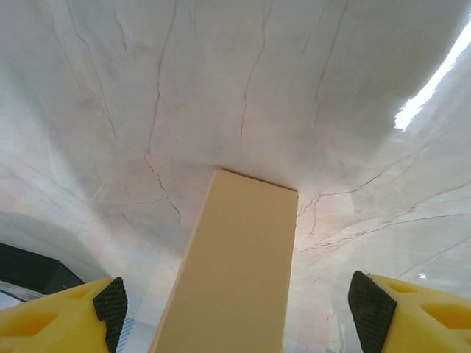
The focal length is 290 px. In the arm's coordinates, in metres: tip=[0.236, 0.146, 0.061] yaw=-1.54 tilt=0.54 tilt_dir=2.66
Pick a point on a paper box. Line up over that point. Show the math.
Paper box: pixel (235, 272)
Spot straight below the gripper: (269, 163)
Offset right in the image ≈ -0.002 m
Offset up in the image ≈ -0.011 m
Image right, in the arm's axes = (cos(yaw), sin(yaw)) = (cos(-1.54), sin(-1.54)) = (0.031, -1.000)
Image up, in the arm's axes = (-sin(yaw), cos(yaw)) = (1.000, 0.031)
Move = offset right · image right + offset up · image up = -0.002 · (0.031, -1.000) + (-0.011) · (1.000, 0.031) = (-0.011, 0.002) m
New position = tip + move = (0.236, 0.146) + (-0.011, 0.002) = (0.225, 0.148) m
Length of the move = √((-0.011)² + 0.002²) = 0.011 m
Lined up before the move (within 0.02 m)? 0.011 < 0.02, so yes
